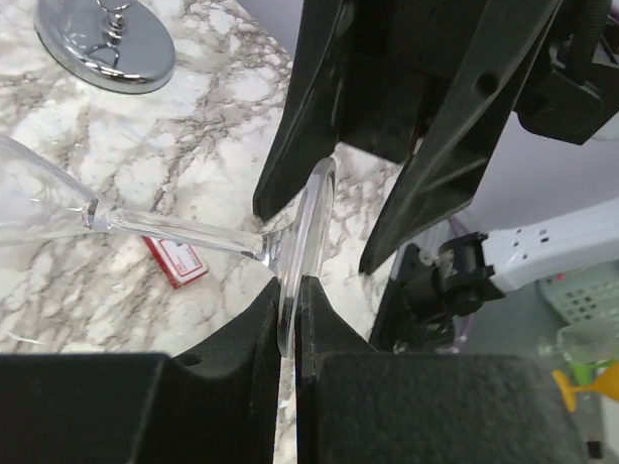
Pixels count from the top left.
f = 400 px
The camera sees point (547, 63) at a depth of 0.219 m.
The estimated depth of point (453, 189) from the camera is 0.189 m.
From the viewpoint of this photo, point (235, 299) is 0.424 m away.
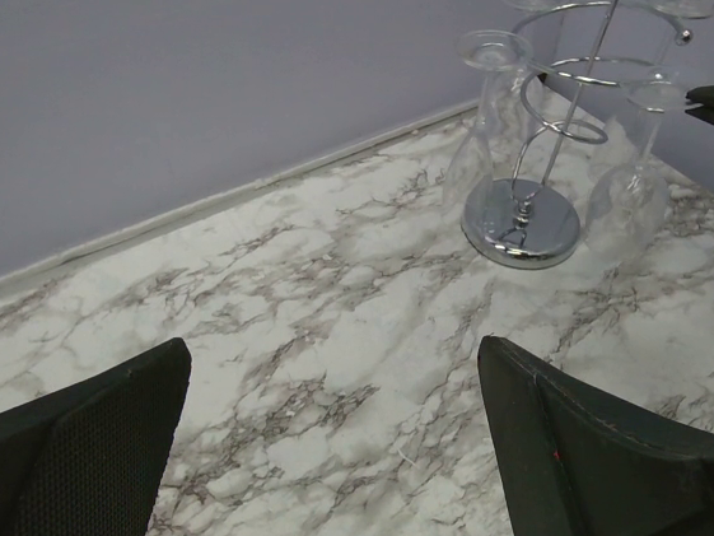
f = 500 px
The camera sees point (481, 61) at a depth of 0.448 m.
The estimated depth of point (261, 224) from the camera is 0.653 m.
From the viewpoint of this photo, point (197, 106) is 0.602 m away.
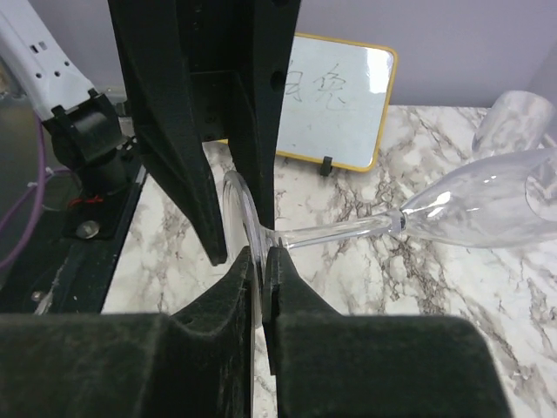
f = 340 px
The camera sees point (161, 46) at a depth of 0.124 m.
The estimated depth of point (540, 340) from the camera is 0.391 m.
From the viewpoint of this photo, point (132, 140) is 0.573 m away.
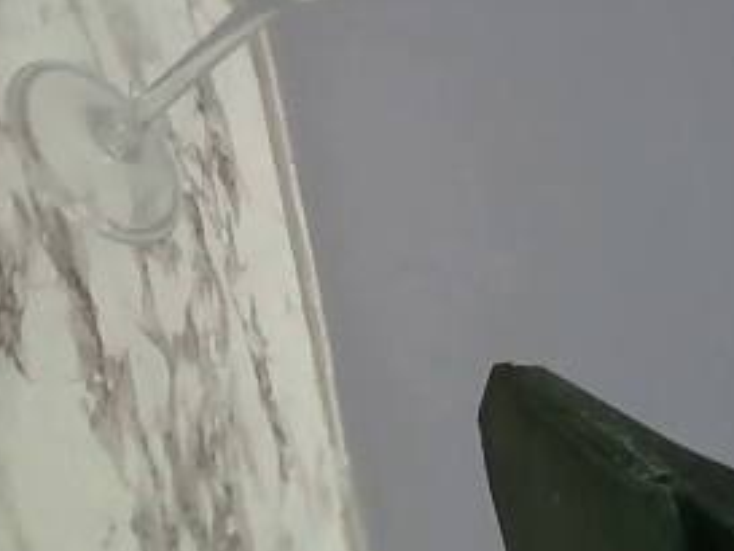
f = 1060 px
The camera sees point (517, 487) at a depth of 0.139 m.
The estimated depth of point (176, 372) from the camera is 0.479 m.
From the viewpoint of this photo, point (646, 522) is 0.100 m away.
